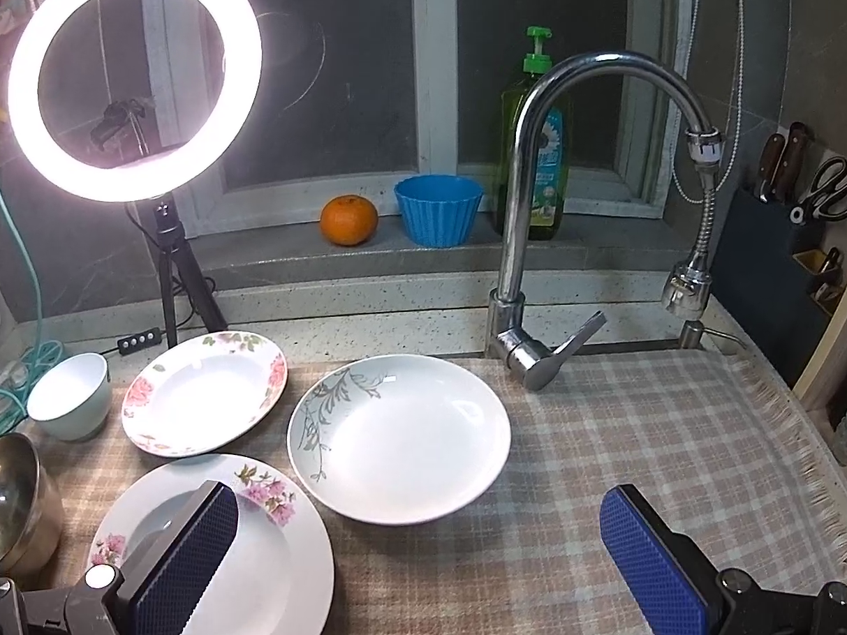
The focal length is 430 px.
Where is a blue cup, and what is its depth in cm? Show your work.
Pixel: (438, 208)
Edge pixels: (400, 211), (477, 211)
Size in the image = 477 - 400 = 77 px
Physical size ≈ 9.4 cm
Distance = focal length * physical size / size in the image = 430 * 9.4 / 77 = 52.5 cm
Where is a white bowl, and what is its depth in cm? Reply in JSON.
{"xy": [70, 393], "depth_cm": 36.7}
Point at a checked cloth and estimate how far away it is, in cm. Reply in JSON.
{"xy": [588, 434], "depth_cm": 37.1}
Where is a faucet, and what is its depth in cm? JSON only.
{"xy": [517, 214], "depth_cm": 34.7}
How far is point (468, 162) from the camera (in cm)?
58.1
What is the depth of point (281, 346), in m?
0.525
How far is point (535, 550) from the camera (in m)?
0.290
